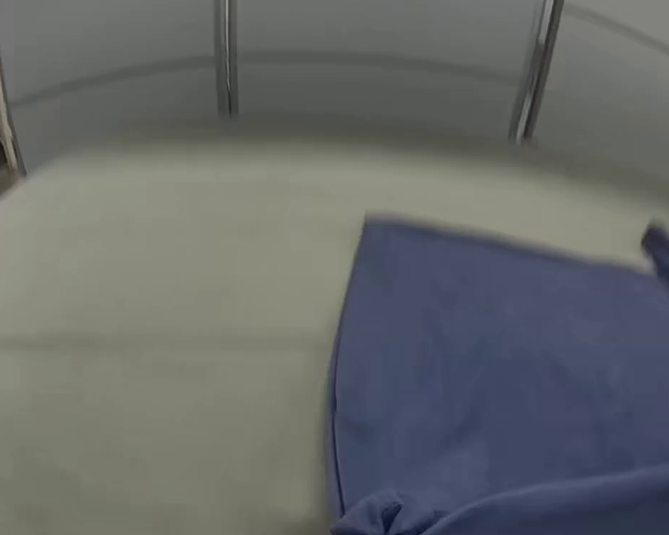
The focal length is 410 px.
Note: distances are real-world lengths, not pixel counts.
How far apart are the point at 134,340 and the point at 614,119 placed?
162.5cm

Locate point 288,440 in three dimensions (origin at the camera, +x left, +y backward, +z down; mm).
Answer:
(32, -252, 113)

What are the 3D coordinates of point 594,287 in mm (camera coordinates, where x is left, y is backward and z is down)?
(-298, -408, 10)

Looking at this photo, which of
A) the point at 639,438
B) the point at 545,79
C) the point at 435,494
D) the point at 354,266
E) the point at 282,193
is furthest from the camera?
the point at 545,79

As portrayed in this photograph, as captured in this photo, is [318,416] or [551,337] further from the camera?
[551,337]

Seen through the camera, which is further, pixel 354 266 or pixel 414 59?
pixel 414 59

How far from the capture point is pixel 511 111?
4.275 ft

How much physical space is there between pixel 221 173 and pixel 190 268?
26.1 centimetres

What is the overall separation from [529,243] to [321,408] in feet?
1.16

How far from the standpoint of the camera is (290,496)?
21.9 centimetres

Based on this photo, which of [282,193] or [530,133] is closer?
[282,193]

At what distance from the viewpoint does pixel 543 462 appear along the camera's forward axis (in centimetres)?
23.5

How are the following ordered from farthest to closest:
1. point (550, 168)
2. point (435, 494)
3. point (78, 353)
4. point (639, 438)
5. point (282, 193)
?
point (550, 168) > point (282, 193) > point (78, 353) > point (639, 438) > point (435, 494)

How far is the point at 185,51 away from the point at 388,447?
1.43 m

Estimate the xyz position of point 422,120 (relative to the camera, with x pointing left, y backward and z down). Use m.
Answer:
(-0.288, -1.355, -0.521)

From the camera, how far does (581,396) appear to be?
0.924 ft

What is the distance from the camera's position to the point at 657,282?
43.3cm

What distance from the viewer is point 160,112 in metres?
1.36

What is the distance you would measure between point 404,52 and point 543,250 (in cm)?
103.1

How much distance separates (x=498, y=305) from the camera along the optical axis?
1.218ft

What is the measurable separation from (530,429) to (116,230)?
1.670ft

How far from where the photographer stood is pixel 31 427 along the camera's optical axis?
0.25 meters

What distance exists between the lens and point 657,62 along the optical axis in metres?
1.08
